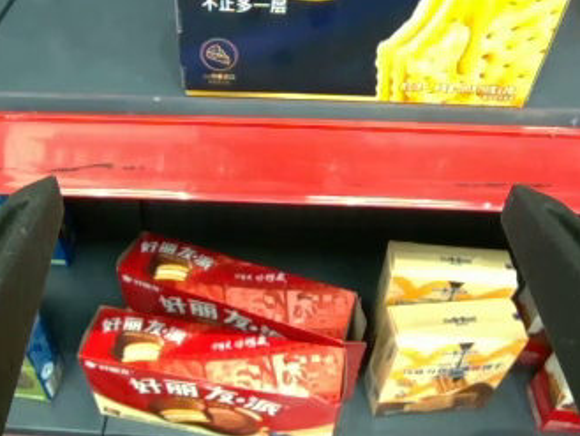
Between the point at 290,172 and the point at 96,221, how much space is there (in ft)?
1.70

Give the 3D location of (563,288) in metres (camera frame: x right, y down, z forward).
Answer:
(0.048, 0.012, 0.104)

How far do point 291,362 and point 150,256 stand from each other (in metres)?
0.18

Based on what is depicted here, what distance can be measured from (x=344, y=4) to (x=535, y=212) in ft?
0.50

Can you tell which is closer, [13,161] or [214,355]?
[13,161]

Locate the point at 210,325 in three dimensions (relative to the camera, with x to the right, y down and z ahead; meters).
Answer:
(-0.079, 0.106, 0.562)

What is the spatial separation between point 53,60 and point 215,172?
10.6 centimetres

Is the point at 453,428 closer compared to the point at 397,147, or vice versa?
the point at 397,147

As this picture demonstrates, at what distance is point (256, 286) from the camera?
0.56m

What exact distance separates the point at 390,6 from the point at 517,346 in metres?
0.39

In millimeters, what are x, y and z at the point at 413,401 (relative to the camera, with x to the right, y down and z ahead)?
(120, 181, 578)

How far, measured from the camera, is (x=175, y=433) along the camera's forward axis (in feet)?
1.86

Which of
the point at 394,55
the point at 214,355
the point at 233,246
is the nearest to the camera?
the point at 394,55

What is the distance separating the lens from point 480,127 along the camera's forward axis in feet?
0.89

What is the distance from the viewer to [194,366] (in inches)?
20.28

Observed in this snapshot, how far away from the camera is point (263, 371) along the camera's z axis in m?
0.52

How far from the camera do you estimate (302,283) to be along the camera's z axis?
55.8 cm

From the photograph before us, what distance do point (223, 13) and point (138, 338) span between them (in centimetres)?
36.9

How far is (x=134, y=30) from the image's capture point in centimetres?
31.4

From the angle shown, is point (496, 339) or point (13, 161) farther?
point (496, 339)

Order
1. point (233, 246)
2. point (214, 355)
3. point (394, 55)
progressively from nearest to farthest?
point (394, 55)
point (214, 355)
point (233, 246)

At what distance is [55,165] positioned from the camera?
10.83 inches

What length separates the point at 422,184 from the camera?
0.28 metres
